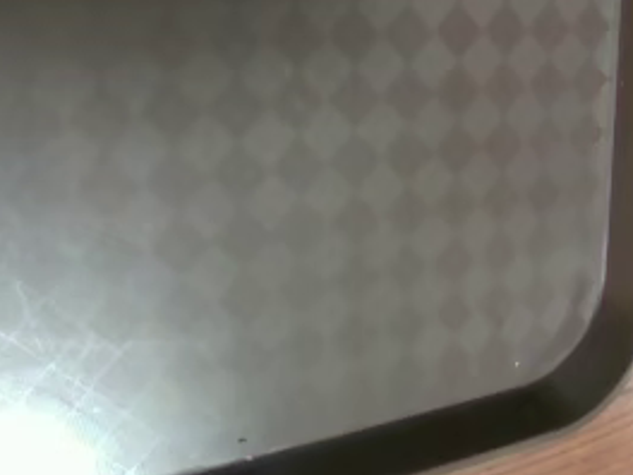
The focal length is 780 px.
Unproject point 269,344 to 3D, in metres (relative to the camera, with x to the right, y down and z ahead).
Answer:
(-0.014, 0.030, 0.225)

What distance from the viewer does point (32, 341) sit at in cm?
19.4

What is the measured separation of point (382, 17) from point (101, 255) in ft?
0.331

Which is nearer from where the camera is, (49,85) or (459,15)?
(49,85)

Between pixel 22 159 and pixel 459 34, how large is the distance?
0.423 ft

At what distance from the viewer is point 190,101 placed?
19.8cm

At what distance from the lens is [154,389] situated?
212 mm

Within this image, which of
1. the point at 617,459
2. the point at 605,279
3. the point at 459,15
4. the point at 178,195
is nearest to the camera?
the point at 178,195

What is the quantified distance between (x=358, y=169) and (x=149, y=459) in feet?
0.326

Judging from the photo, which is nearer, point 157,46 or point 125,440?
point 157,46

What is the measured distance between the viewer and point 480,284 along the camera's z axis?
25.4 cm

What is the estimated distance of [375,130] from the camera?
8.82 inches

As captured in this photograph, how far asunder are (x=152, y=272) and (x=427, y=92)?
0.095 metres

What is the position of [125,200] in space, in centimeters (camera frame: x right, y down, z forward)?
(-4.8, -1.0, 19.6)

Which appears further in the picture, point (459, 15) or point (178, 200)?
point (459, 15)

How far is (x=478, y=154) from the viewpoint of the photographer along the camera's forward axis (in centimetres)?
24.3

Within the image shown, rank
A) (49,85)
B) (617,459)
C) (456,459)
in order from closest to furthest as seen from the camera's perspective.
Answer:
(49,85)
(456,459)
(617,459)

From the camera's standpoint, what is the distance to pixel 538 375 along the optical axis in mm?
275

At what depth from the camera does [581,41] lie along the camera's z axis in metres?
0.251

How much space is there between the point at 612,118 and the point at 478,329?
85 mm

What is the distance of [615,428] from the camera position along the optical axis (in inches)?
12.00

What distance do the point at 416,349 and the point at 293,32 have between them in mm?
106

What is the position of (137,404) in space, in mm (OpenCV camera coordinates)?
(-48, 45, 210)
